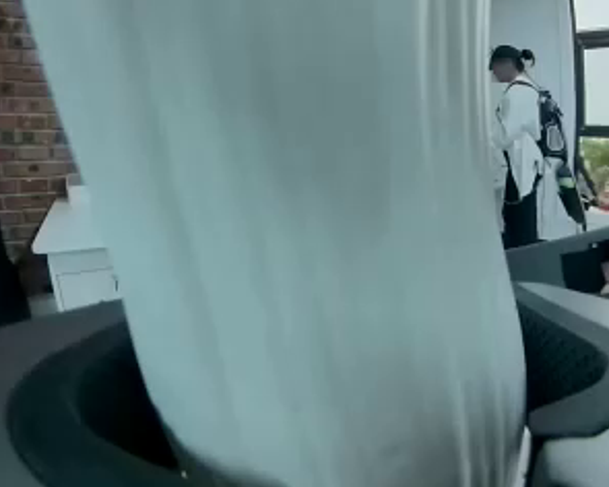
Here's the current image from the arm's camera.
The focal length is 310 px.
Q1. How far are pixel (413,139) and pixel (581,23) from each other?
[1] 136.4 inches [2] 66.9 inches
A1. [1] 136.4 inches

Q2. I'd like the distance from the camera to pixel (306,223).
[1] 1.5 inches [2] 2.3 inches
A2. [2] 2.3 inches

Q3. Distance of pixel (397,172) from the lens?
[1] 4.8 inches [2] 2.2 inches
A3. [2] 2.2 inches

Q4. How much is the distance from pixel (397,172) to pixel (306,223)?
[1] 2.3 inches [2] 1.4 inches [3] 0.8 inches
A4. [3] 0.8 inches

